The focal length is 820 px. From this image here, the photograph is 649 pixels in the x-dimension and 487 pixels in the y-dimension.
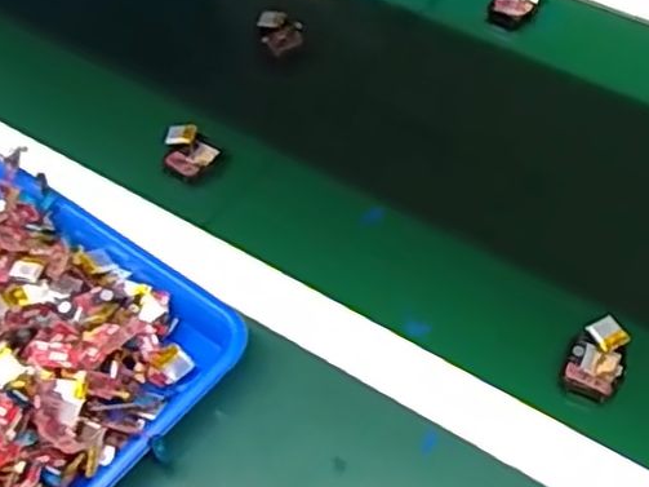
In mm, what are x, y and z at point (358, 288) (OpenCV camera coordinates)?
(25, 34, 593)

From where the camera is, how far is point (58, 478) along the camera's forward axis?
47.3 cm

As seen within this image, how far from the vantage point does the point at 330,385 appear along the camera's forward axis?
51.2 centimetres

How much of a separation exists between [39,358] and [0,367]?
0.075ft

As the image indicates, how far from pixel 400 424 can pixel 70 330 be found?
0.683 feet

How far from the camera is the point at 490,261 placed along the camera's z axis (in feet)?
1.950

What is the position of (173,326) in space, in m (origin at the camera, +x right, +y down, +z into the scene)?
(-0.098, 0.056, 0.547)

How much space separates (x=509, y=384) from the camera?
0.583 meters

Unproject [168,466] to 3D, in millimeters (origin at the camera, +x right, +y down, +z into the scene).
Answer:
(-93, 135, 490)

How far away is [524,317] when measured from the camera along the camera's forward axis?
1.935 feet

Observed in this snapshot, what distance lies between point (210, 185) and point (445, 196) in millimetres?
300

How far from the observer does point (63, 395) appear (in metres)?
0.490

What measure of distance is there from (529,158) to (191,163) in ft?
1.150

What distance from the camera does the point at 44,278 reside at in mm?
555

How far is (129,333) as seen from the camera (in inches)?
20.46

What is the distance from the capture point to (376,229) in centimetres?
59.4
